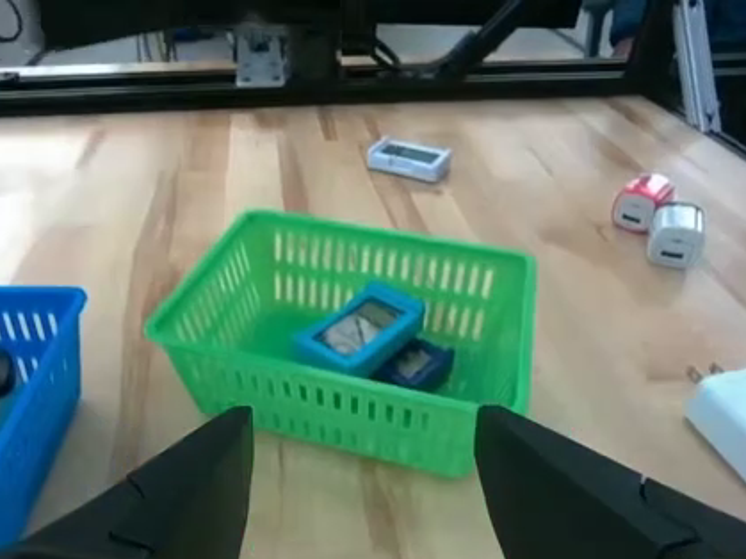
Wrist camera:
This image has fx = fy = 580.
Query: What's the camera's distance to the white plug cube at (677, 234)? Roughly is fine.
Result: 14 in
